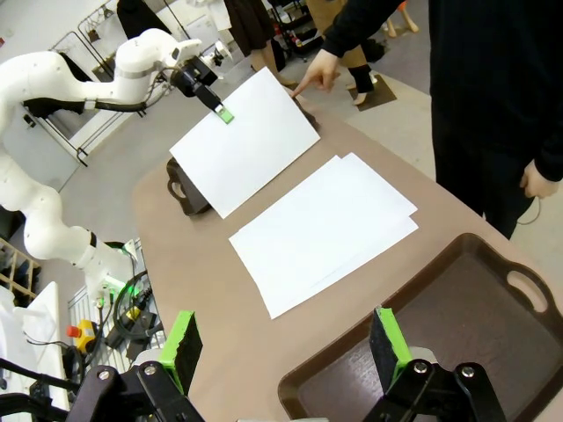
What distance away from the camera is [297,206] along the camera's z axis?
0.65m

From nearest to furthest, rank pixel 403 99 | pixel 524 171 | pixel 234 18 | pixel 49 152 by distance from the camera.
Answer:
pixel 524 171 < pixel 234 18 < pixel 403 99 < pixel 49 152

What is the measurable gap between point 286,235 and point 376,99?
183.7cm

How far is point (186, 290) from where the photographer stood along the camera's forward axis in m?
0.64

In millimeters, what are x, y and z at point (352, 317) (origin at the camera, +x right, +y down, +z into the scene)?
(109, 150, 474)

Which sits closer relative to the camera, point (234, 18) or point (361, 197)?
point (361, 197)

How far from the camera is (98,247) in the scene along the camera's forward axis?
84.4cm

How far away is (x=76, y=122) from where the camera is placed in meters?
3.80

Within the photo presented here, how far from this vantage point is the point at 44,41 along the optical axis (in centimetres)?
276.4

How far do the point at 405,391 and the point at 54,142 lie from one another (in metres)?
5.12

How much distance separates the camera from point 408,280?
1.439ft

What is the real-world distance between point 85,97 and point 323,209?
0.64 metres

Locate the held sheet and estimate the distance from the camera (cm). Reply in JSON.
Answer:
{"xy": [247, 145], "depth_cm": 69.8}

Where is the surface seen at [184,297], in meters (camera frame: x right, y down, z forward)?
(-0.206, 0.159, 0.633)

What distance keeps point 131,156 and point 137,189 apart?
2.73 m

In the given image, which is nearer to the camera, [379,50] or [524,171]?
[524,171]

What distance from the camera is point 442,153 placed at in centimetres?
78.2

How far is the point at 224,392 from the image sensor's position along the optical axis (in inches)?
19.02
